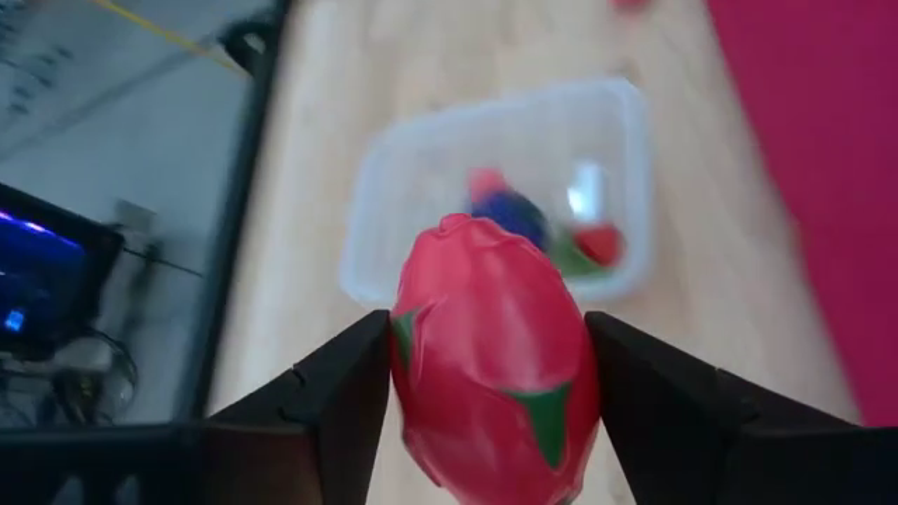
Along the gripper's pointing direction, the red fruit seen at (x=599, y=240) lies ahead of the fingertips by 0.121 meters.
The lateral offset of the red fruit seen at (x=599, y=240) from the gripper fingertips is 0.063 meters right.
